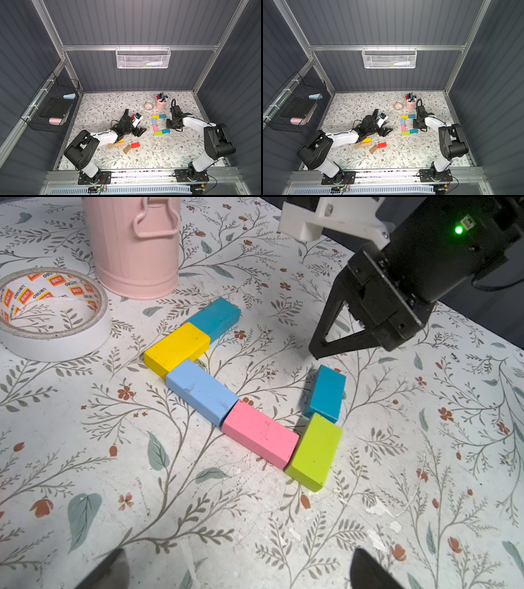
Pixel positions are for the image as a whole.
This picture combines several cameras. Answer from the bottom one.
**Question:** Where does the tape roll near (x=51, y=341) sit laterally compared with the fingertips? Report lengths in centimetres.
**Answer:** 14.9 centimetres left.

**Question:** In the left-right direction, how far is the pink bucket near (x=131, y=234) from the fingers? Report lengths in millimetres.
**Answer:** 96 millimetres left.

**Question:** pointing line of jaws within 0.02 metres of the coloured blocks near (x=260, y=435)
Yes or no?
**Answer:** No.

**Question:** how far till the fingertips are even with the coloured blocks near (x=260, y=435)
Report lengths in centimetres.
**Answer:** 12.6 centimetres.

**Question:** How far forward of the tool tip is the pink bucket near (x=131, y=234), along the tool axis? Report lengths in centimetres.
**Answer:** 22.2 centimetres.

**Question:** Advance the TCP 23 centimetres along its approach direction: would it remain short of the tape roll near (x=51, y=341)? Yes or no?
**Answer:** No.

